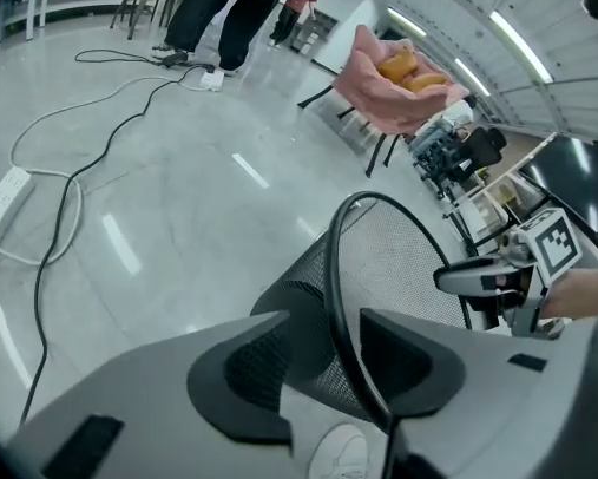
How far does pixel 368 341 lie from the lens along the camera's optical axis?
0.268 ft

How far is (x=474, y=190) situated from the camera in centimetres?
243.9

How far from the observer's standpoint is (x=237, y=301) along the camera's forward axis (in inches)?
12.30

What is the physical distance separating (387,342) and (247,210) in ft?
1.316

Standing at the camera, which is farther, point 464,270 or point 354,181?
point 354,181

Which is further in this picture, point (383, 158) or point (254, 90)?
point (383, 158)

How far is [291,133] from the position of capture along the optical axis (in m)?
0.703

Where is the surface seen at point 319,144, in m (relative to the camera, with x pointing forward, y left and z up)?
(0.779, -0.087, 0.454)

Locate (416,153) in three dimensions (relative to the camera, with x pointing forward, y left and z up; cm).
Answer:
(258.5, -211.3, 156.3)

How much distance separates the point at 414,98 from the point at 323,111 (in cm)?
73.1

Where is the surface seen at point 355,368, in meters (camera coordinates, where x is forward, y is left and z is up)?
(0.072, -0.025, -0.062)

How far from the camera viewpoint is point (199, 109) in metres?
0.503

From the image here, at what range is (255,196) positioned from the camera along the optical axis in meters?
0.447

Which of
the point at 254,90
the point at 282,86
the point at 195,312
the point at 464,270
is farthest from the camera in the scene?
the point at 282,86

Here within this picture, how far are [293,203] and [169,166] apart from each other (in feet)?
1.082

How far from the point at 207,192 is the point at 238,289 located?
0.746ft

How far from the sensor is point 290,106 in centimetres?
86.9

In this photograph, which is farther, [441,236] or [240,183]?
[441,236]

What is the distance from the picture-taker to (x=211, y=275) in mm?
313

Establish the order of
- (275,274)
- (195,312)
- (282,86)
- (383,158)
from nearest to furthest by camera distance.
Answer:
(195,312), (275,274), (282,86), (383,158)

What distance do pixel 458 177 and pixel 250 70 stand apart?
246.5 centimetres

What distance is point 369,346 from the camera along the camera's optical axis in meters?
0.080

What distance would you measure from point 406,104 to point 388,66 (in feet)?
1.426
